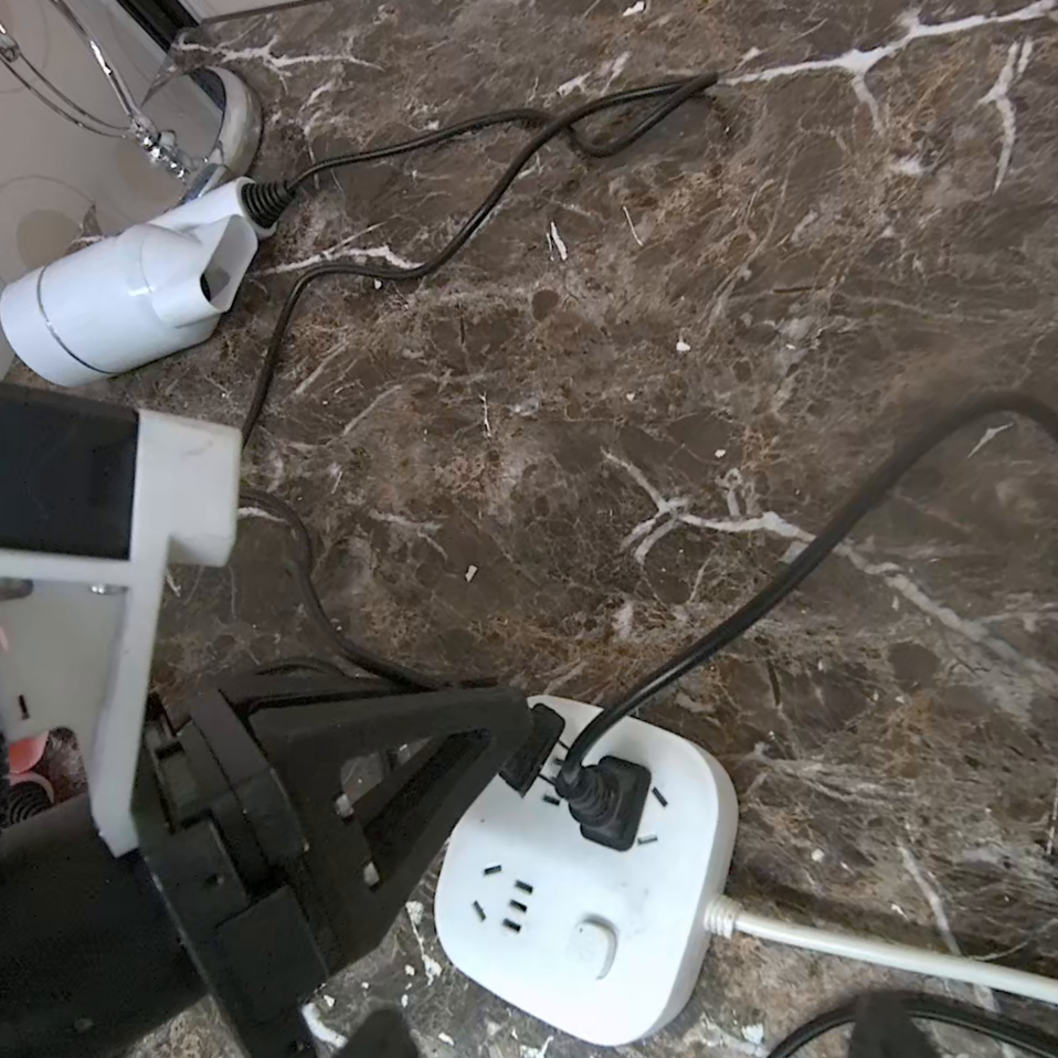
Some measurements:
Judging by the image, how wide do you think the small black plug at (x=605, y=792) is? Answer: About 1.1 inches across.
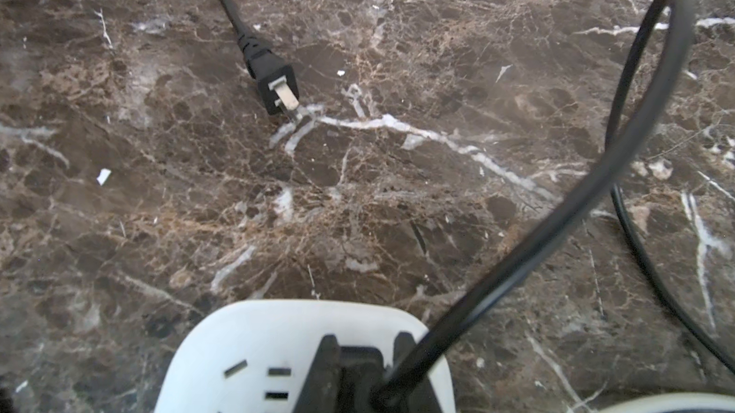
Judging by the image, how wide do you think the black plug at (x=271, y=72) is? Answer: About 0.7 inches across.
